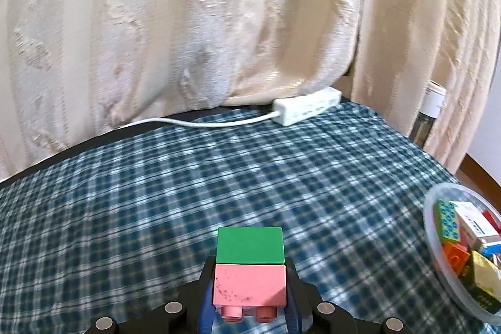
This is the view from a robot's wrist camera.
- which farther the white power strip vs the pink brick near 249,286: white power strip
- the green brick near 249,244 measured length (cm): 3.1
